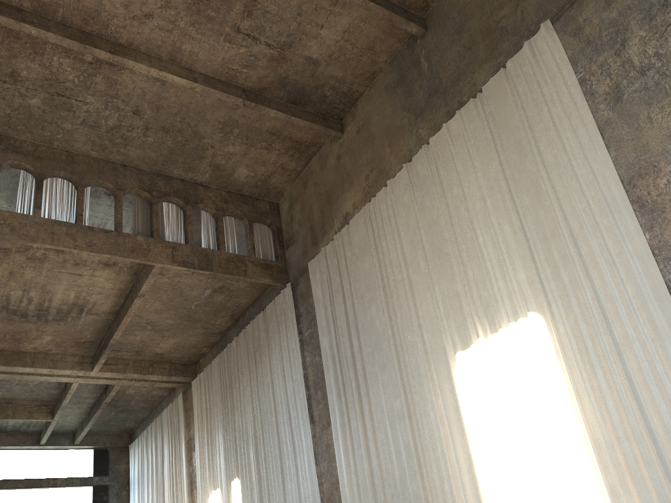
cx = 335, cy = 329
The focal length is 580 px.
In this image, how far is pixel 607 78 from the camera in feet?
27.0

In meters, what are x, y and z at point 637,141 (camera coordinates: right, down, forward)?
(4.07, -2.52, 7.75)

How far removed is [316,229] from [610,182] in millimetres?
8230

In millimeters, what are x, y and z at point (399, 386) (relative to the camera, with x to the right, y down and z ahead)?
(1227, 1091, 11059)

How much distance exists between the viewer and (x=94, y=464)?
88.7 ft

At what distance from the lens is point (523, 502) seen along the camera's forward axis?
8391mm

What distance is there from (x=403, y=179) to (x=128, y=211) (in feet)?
37.7

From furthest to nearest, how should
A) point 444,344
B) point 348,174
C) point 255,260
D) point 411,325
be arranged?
1. point 255,260
2. point 348,174
3. point 411,325
4. point 444,344

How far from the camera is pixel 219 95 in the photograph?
12.6 m

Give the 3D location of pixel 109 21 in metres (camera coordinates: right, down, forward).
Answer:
(-4.33, -5.91, 11.05)

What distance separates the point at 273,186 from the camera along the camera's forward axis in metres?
16.2

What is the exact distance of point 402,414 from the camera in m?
11.0

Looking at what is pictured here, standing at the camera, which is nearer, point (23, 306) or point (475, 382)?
point (475, 382)

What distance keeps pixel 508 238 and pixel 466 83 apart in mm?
3441

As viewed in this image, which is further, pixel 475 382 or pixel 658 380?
pixel 475 382

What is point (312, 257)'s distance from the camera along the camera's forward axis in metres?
14.9

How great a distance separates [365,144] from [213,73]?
12.1 ft

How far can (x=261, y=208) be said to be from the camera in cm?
1645

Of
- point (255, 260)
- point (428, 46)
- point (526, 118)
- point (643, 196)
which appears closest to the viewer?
point (643, 196)

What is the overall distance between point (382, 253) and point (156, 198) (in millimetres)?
6353

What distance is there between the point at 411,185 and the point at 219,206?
247 inches

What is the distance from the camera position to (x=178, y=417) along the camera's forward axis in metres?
22.0

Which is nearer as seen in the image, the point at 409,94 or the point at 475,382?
the point at 475,382
